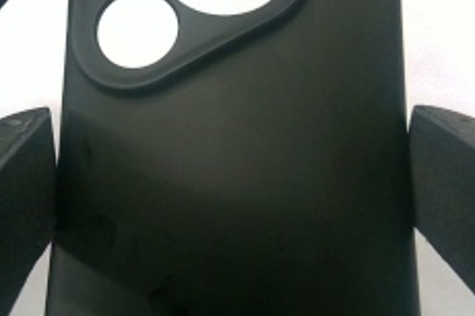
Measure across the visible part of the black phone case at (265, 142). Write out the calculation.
True size ≈ 7.0 cm
Endpoints: (62, 142), (405, 142)
Size in pixels = 405 - 62 = 343 px
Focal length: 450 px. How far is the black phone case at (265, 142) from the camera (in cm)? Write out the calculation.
Depth = focal length × true size / size in pixels = 450 × 7.0 / 343 = 9.2 cm
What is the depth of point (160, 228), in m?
0.086
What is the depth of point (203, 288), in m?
0.084
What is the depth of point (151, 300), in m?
0.084
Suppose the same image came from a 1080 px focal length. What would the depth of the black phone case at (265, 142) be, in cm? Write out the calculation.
Depth = focal length × true size / size in pixels = 1080 × 7.0 / 343 = 22.0 cm
